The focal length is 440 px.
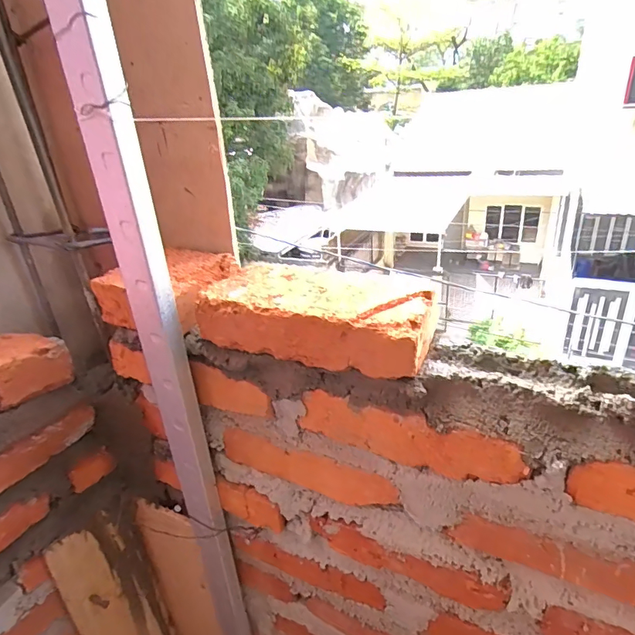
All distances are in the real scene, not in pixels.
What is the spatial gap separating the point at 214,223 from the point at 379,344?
257 millimetres

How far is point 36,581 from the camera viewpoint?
1.714 ft

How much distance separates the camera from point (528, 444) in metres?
0.303

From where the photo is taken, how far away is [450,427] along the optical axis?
12.71 inches

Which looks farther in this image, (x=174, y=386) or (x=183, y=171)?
(x=183, y=171)

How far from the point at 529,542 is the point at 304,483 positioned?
0.196 metres

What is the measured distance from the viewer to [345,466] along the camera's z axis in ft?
1.294

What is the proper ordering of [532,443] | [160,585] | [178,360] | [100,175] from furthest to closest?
[160,585], [178,360], [100,175], [532,443]

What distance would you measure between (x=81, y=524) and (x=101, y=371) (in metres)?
0.191

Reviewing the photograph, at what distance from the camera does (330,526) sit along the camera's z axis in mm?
437

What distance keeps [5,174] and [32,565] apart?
1.509 ft

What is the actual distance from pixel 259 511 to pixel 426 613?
19.1cm

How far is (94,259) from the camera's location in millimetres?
606

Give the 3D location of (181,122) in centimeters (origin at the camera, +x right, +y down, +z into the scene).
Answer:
(-13.7, -19.8, 44.5)

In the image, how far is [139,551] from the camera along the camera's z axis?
0.646 m

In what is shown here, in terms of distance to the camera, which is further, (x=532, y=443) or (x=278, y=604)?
(x=278, y=604)

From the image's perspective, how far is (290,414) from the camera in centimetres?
40.1

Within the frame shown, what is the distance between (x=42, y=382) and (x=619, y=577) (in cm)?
56.0

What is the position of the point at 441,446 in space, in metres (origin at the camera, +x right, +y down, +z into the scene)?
(0.094, 0.097, 0.332)

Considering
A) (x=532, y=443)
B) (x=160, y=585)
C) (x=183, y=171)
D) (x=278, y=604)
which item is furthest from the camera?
(x=160, y=585)

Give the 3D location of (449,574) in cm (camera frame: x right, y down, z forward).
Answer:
(11.5, 22.4, 38.3)

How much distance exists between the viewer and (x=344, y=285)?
1.258ft

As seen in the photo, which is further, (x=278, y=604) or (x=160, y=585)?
(x=160, y=585)
